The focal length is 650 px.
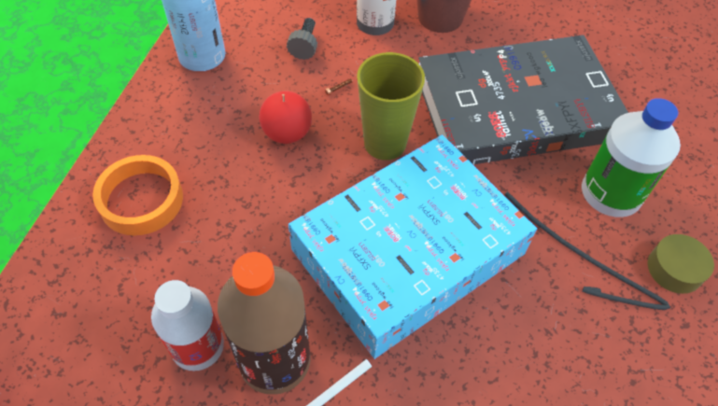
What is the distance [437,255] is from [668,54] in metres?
0.49

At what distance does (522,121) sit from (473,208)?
15.8cm

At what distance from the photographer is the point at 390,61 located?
720 millimetres

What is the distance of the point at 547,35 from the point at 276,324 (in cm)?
60.5

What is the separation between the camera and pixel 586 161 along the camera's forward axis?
30.79 inches

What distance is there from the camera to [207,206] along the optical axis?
2.411 ft

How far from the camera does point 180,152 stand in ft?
2.54

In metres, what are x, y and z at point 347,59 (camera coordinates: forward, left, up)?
(0.867, 0.015, 0.191)

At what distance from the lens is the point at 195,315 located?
565mm

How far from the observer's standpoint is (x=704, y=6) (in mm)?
941

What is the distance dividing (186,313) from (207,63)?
15.43 inches

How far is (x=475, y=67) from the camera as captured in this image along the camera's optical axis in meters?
0.82

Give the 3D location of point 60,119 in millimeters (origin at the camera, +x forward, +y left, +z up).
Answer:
(1892, 868, 244)

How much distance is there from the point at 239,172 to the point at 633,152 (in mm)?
429

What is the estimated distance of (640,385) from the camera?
2.077 feet

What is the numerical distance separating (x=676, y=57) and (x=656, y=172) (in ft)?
0.97

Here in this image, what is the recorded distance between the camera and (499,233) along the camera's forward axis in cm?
66.0

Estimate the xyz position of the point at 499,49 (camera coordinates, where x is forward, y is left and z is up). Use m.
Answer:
(0.836, -0.180, 0.196)
